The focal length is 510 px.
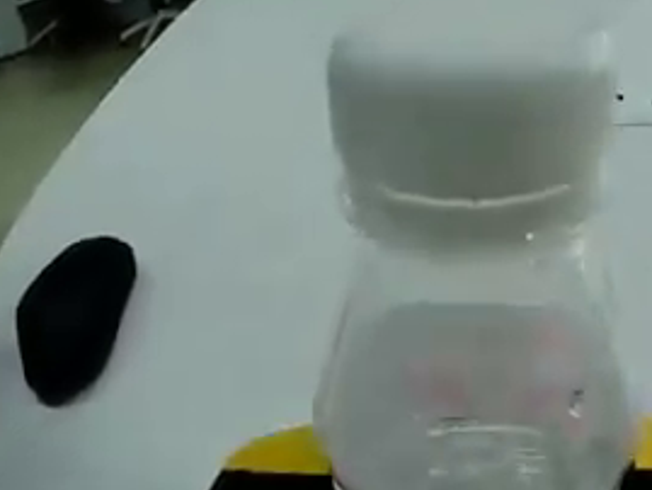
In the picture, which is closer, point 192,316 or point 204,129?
point 192,316

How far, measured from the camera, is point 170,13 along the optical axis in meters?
2.659

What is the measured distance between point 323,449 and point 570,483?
45mm

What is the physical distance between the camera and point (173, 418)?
22.2 centimetres

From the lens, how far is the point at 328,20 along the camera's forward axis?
51.9 centimetres

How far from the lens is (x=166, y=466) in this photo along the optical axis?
20.6 cm

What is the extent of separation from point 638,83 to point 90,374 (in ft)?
1.452

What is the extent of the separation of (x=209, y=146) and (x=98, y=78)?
2542mm

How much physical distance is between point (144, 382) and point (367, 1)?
0.489m

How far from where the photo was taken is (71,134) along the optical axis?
208.6cm

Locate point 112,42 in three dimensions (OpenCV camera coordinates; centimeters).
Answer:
(-141.7, -117.5, 284.1)

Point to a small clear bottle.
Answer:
[473,348]

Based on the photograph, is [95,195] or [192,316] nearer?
[192,316]

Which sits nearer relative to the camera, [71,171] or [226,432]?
[226,432]

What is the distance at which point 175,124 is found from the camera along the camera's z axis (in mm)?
407

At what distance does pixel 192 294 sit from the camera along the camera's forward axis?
0.273 metres

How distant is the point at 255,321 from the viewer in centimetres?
25.3

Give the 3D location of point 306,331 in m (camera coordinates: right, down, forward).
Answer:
(-0.010, 0.041, 0.243)
